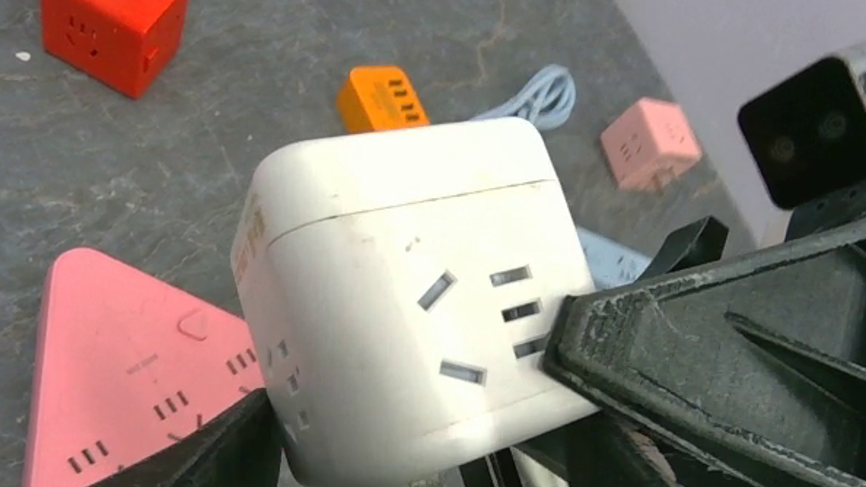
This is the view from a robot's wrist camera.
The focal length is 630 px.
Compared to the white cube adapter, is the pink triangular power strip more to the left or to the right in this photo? left
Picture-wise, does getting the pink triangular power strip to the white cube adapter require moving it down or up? up
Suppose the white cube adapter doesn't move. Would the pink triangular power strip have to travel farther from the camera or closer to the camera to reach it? closer
